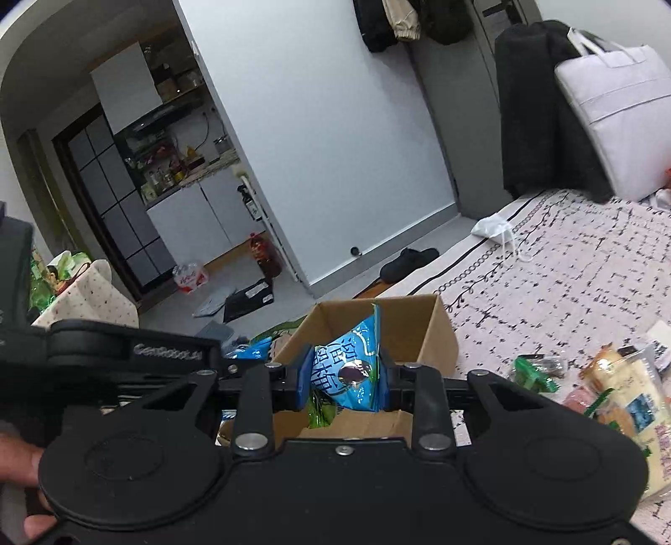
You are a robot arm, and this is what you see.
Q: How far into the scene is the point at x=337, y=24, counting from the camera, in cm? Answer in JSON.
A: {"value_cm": 108.9}
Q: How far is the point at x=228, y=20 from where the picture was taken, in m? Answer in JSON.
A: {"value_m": 0.918}
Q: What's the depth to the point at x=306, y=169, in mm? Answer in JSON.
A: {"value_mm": 1292}
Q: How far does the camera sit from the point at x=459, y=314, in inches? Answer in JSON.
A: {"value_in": 15.4}
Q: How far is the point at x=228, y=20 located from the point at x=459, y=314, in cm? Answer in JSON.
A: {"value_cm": 138.8}
